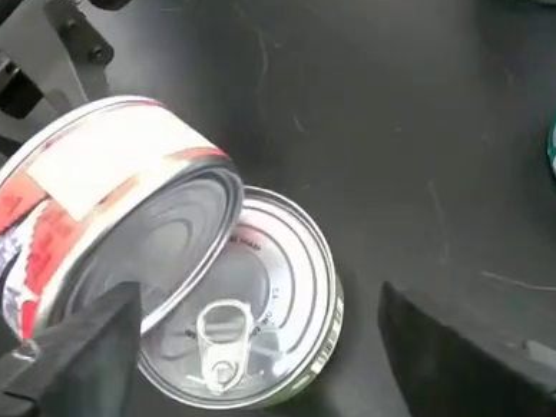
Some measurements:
**To push the red-and-white labelled can @ (93, 187) closer to the green-labelled can @ (264, 336), which way in the camera image should the gripper shove it, left or right?**
Right

**To make the red-and-white labelled can @ (93, 187)'s bounding box enclose the green-labelled can @ (264, 336) as well, do you extend it on the left or right side?**
Right

**At a constant speed, which of the red-and-white labelled can @ (93, 187) or the green-labelled can @ (264, 336) would the camera reach later if heading straight for it?**
The green-labelled can

